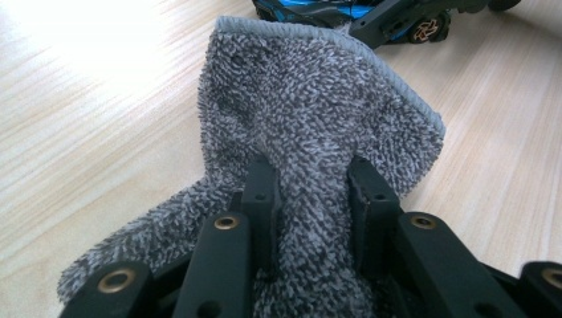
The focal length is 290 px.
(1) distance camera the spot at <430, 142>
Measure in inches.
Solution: 4.1 inches
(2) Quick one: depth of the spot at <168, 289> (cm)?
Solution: 6.4 centimeters
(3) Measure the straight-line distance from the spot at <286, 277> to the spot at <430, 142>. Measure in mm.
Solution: 71 millimeters
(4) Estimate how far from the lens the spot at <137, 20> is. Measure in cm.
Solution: 19.5 centimeters
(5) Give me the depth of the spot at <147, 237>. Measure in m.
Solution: 0.090 meters
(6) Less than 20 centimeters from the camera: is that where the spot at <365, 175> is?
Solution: Yes
